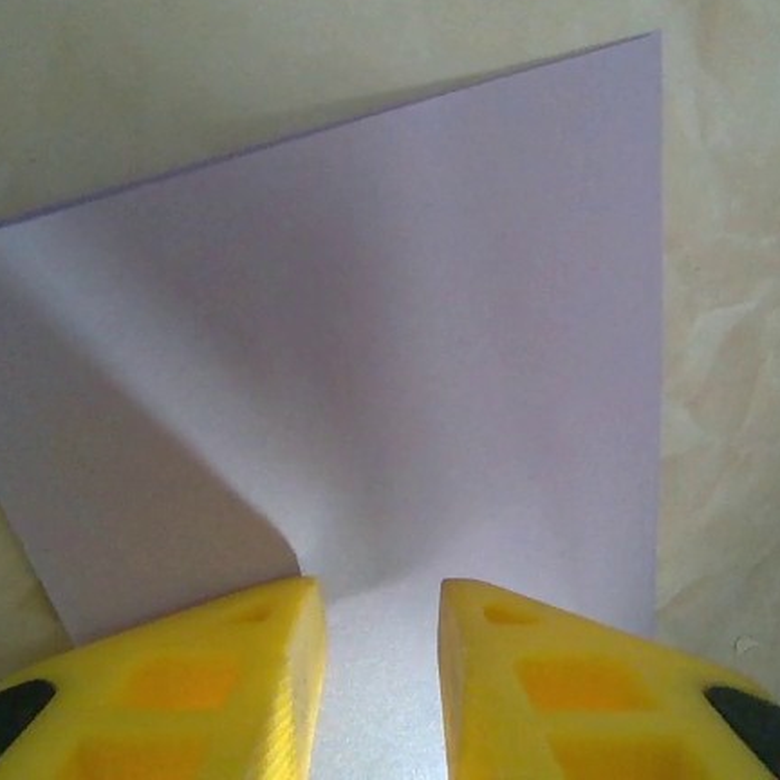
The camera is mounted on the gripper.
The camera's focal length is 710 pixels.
to reach the paper @ (352, 354) the gripper should move how much each direction in its frame
Options: left: 0.00 meters, down: 0.03 meters, forward: 0.01 meters | left: 0.00 meters, up: 0.03 meters, forward: 0.01 meters
-> left: 0.00 meters, up: 0.03 meters, forward: 0.01 meters
